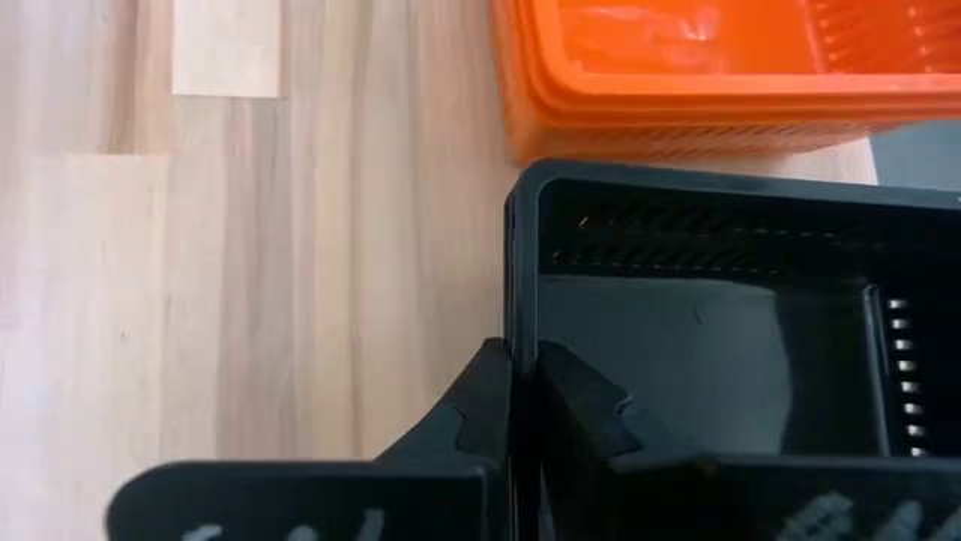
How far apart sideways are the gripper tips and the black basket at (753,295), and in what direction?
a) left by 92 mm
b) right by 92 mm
b
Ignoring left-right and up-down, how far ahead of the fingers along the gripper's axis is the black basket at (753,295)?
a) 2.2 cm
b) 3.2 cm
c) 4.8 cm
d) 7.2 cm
d
